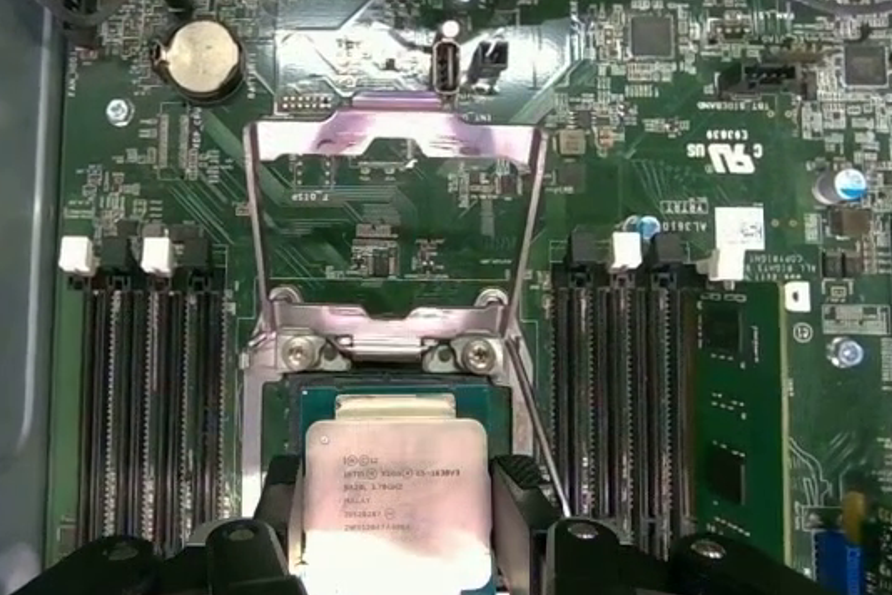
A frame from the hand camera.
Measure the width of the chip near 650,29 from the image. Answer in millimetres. 12 millimetres
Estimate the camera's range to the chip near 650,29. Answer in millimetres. 181 millimetres
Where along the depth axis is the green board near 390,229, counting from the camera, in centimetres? 17.9 centimetres
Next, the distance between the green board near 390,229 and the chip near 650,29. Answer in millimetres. 91 millimetres
